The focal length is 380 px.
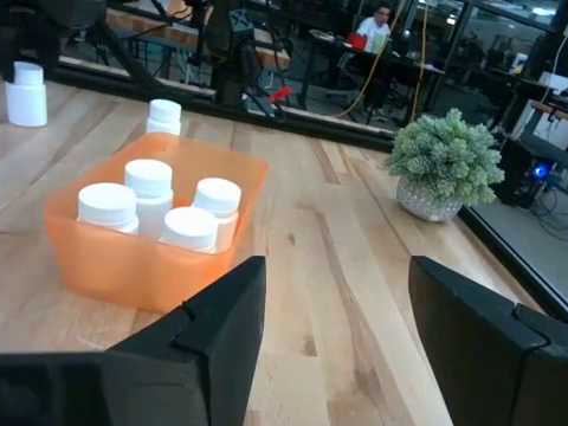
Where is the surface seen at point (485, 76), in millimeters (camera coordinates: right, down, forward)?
(1773, -1200, 3243)

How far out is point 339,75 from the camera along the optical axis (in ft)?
11.437

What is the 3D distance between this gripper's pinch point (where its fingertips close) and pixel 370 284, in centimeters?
28.1

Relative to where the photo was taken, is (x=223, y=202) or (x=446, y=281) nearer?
(x=446, y=281)

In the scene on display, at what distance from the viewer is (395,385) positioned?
276 mm

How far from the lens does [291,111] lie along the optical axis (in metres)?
0.770

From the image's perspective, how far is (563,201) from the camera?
3146 millimetres

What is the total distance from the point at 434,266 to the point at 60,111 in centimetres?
61.1

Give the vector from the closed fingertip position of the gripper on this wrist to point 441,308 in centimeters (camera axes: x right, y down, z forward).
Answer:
(1.7, 0.3, -2.6)

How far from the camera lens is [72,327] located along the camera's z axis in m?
0.262

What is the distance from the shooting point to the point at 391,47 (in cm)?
326.8

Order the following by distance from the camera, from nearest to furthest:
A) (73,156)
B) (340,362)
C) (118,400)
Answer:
1. (118,400)
2. (340,362)
3. (73,156)

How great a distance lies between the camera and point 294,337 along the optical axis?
0.969 ft

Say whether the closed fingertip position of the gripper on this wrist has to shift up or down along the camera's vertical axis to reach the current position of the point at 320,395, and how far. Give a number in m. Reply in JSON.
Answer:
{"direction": "down", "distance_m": 0.104}

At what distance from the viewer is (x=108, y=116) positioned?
23.31 inches

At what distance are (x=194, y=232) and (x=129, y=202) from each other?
0.052 m

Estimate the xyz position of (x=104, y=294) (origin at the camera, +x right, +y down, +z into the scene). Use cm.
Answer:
(-12.8, 5.8, 28.5)

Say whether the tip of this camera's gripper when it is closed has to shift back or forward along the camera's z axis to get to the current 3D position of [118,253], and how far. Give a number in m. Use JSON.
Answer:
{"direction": "forward", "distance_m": 0.154}

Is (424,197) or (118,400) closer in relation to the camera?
(118,400)

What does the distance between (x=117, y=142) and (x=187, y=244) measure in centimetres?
31.3

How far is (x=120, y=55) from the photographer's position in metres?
0.653

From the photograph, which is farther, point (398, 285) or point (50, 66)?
point (50, 66)

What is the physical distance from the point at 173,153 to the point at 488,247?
0.413 metres

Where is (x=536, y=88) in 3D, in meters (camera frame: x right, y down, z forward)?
(2.097, -1.036, 3.027)

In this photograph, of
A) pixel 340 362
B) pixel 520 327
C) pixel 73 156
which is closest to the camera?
pixel 520 327

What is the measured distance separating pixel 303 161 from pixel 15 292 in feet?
1.415

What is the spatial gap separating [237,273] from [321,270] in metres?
0.293
